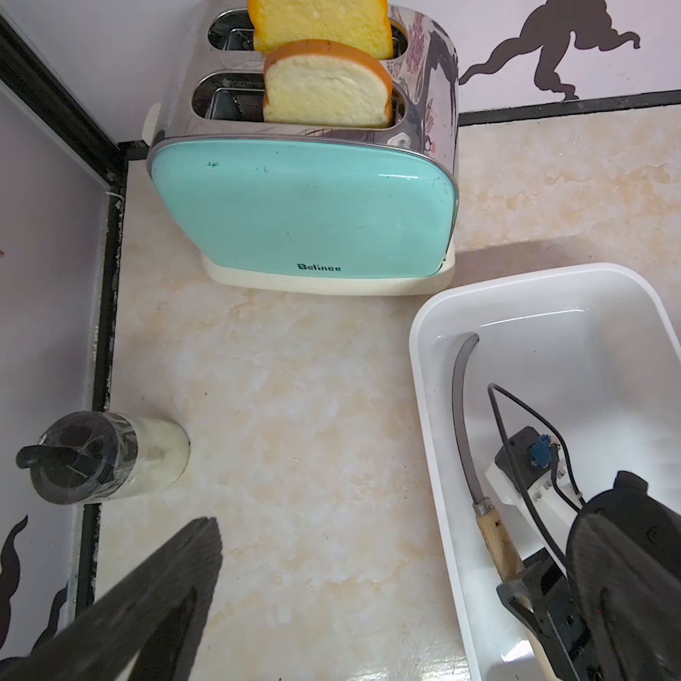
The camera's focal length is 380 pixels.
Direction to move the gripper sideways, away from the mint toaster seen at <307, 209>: right.
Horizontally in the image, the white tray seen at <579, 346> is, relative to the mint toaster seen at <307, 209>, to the right.
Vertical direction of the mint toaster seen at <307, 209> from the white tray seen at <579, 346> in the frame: up
